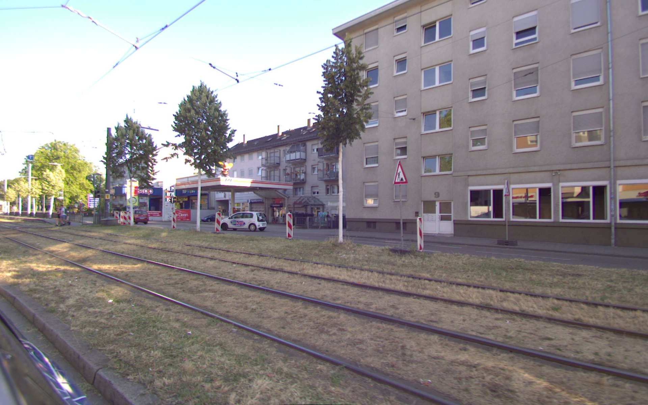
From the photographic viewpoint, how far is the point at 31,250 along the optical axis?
12.6 meters

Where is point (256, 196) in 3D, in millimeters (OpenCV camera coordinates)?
(-9776, -730, 52935)

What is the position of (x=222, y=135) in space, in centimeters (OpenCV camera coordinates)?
(-536, -359, 1878)

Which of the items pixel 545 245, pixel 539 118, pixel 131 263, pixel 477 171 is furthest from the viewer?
pixel 477 171

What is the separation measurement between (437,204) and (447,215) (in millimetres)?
864

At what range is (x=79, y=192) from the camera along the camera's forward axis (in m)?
79.0

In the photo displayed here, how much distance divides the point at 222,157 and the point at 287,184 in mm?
29198

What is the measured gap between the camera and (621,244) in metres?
14.9

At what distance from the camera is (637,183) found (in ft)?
47.9

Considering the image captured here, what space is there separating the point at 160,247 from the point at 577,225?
1886 centimetres

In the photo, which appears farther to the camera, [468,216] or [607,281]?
[468,216]

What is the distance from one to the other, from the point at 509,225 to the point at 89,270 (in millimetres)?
18271

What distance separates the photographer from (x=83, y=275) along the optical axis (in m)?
7.77

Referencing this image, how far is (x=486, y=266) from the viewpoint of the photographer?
8.88m

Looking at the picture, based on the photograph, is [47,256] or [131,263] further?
[47,256]

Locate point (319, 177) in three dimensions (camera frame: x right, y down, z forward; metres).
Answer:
(0.06, -3.19, 46.37)

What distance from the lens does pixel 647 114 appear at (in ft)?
47.5

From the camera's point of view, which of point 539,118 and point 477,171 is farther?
point 477,171

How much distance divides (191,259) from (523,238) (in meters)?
16.0

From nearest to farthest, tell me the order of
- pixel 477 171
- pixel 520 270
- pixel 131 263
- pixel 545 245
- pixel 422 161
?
pixel 520 270 < pixel 131 263 < pixel 545 245 < pixel 477 171 < pixel 422 161

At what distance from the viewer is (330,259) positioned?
10607 mm

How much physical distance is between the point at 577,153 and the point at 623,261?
629cm

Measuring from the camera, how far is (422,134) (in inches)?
831
